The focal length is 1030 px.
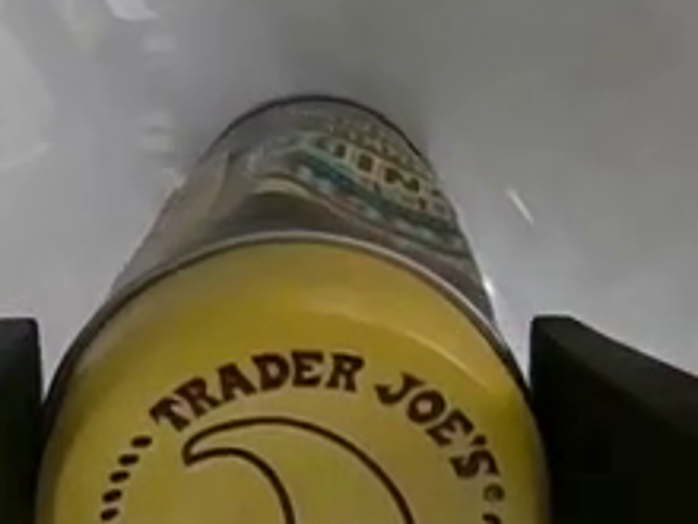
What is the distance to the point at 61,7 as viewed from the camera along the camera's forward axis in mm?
197

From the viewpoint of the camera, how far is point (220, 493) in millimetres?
95

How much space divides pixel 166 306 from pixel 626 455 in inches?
1.61

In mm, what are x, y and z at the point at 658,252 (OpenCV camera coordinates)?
(60, -2, 214)

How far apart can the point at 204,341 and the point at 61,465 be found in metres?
0.018

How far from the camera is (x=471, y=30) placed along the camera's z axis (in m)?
0.201

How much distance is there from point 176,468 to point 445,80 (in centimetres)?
12.7

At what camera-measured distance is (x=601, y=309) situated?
0.218m

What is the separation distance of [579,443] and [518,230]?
0.386ft

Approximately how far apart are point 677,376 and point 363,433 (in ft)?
0.091

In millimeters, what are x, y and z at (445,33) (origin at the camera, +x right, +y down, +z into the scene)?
(18, -44, 201)

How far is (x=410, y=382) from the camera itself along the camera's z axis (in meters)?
0.094

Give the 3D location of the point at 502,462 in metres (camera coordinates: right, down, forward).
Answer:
(0.013, 0.018, 0.097)

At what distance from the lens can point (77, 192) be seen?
20.8 centimetres

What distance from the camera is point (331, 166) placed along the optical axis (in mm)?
145

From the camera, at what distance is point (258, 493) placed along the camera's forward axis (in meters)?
0.096

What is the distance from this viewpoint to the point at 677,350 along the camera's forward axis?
220 millimetres
